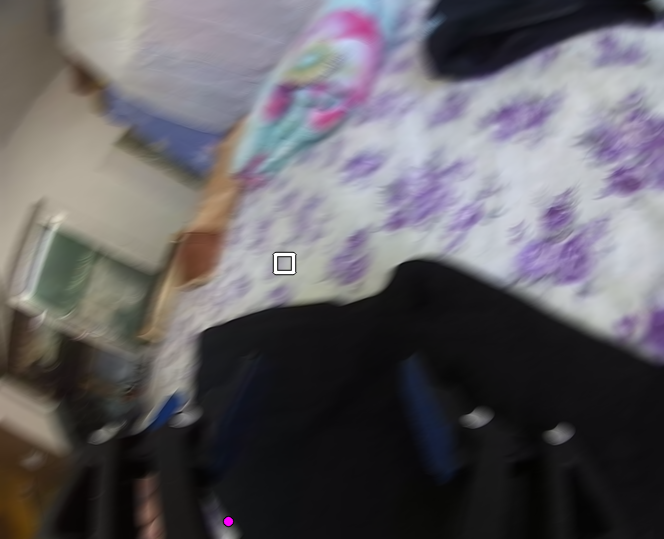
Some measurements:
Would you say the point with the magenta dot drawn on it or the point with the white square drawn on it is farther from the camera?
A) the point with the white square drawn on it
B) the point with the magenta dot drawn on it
A)
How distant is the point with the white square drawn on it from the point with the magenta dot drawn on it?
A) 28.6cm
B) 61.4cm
A)
